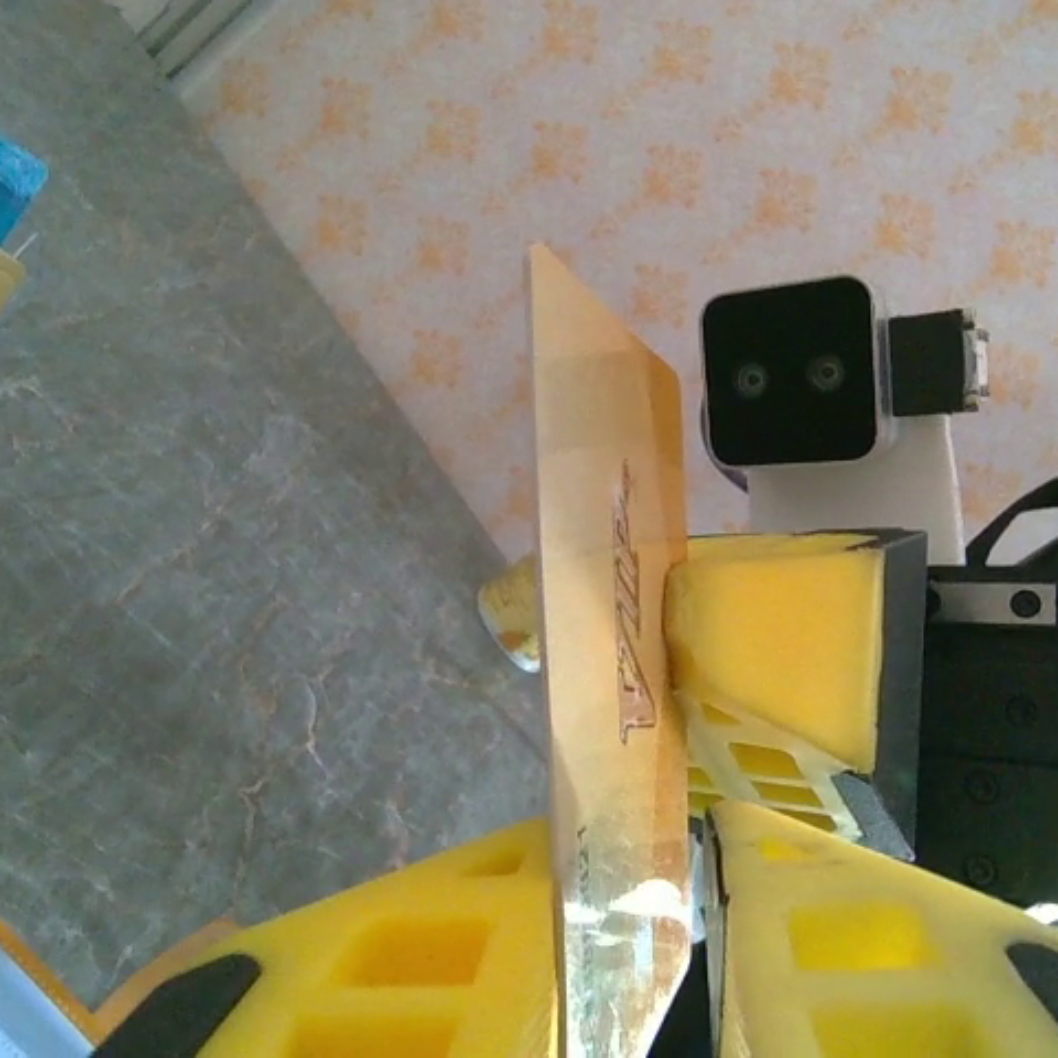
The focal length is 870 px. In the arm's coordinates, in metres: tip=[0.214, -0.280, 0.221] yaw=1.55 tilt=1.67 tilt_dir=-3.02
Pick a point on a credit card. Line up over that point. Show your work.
Credit card: pixel (607, 664)
Spot straight below the gripper: left of the image
Error right in the image: about -0.020 m (as if seen from straight overhead; perspective puts the point's pixel right of the landing spot)
Error up in the image: about 0.004 m
Image right, in the arm's axes = (cos(yaw), sin(yaw)) = (cos(1.55), sin(1.55)) = (0.021, 1.000)
Image up, in the arm's axes = (-sin(yaw), cos(yaw)) = (-1.000, 0.021)
Move = error right * image right + error up * image up = -0.020 * (0.021, 1.000) + 0.004 * (-1.000, 0.021) = (-0.004, -0.020) m
Goal = tip + move = (0.214, -0.280) + (-0.004, -0.020) = (0.210, -0.300) m
Length of the move = sqrt((-0.004)^2 + (-0.020)^2) = 0.02040 m
Lined up already (within 0.02 m)? 0.02040 >= 0.02, so no
